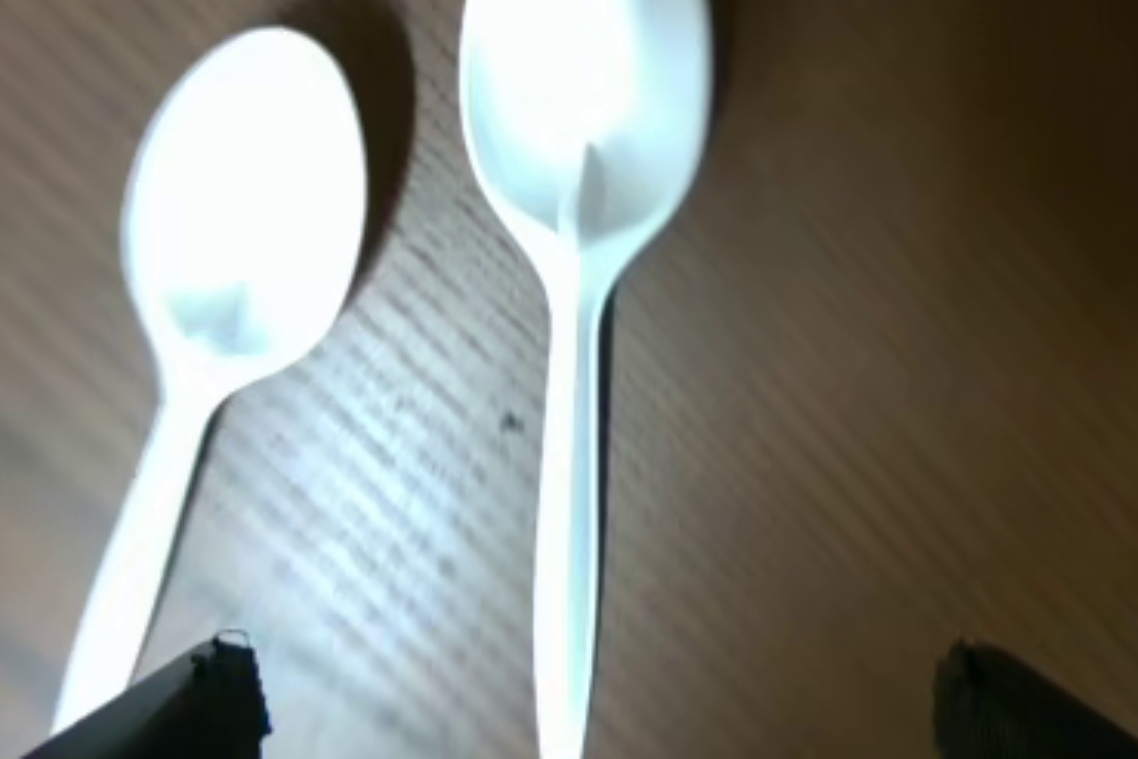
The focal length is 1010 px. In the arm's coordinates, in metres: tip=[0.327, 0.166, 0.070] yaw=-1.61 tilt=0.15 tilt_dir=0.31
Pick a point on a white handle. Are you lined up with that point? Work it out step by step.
White handle: at (569, 467)
Spot straight below the gripper: (608, 395)
Offset right in the picture ≈ -0.007 m
Offset up in the picture ≈ -0.014 m
Picture right, in the arm's axes = (cos(yaw), sin(yaw)) = (cos(-1.61), sin(-1.61)) = (-0.039, -0.999)
Picture up, in the arm's axes = (-sin(yaw), cos(yaw)) = (0.999, -0.039)
Move = offset right × picture right + offset up × picture up = -0.007 × (-0.039, -0.999) + (-0.014) × (0.999, -0.039) = (-0.014, 0.008) m
Target = tip + move = (0.327, 0.166) + (-0.014, 0.008) = (0.313, 0.174) m
Length of the move = √((-0.014)² + 0.008²) = 0.016 m
Lined up (within 0.02 m)? 0.016 < 0.02, so yes
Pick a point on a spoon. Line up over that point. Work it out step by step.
Spoon: at (584, 60)
Spot straight below the gripper: (608, 395)
Offset right in the picture ≈ -0.004 m
Offset up in the picture ≈ 0.055 m
Picture right, in the arm's axes = (cos(yaw), sin(yaw)) = (cos(-1.61), sin(-1.61)) = (-0.039, -0.999)
Picture up, in the arm's axes = (-sin(yaw), cos(yaw)) = (0.999, -0.039)
Move = offset right × picture right + offset up × picture up = -0.004 × (-0.039, -0.999) + 0.055 × (0.999, -0.039) = (0.055, 0.002) m
Target = tip + move = (0.327, 0.166) + (0.055, 0.002) = (0.382, 0.168) m
Length of the move = √(0.055² + 0.002²) = 0.055 m
Already lined up (within 0.02 m)? 0.055 ≥ 0.02, so no
